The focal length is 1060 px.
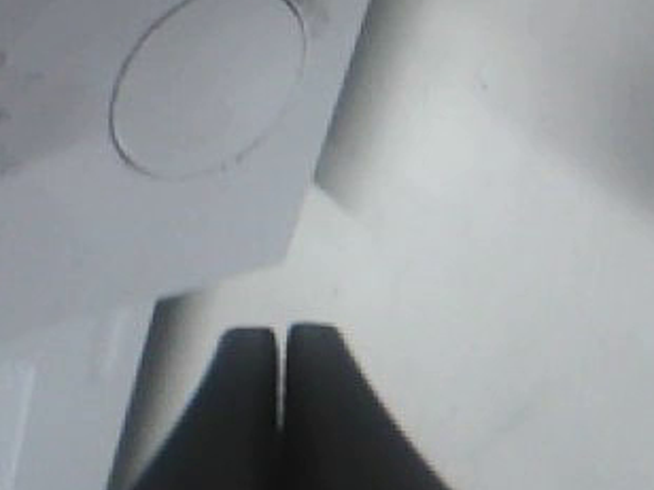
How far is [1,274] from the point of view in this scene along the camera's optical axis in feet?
0.520

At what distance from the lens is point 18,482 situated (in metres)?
0.259

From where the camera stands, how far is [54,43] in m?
0.137

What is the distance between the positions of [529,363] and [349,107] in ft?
0.194

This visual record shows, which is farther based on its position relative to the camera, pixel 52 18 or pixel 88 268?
pixel 88 268

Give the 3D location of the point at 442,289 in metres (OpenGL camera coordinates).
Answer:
(0.021, -0.008, -0.195)

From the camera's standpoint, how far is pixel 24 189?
150 millimetres

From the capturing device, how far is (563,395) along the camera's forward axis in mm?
179

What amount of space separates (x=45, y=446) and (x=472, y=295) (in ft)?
0.399

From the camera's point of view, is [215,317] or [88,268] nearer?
[88,268]

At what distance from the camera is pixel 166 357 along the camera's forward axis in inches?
10.88

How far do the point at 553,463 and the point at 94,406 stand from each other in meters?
0.119

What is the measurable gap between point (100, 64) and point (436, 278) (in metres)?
0.079

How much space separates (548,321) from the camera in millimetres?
178

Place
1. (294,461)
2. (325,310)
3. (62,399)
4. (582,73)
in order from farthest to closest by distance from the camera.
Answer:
(62,399), (325,310), (582,73), (294,461)

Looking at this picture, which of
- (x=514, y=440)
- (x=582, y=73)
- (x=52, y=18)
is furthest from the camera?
(x=514, y=440)

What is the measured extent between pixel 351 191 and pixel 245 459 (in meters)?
0.123

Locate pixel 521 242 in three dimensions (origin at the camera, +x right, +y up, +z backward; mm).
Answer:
(32, 1, -180)

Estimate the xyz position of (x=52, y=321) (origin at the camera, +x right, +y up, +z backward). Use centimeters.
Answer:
(-4.5, -1.2, -17.2)

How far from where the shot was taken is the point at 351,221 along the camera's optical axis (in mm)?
211

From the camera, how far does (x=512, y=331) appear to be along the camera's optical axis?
18.5 cm

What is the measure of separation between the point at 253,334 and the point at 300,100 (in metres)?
0.067
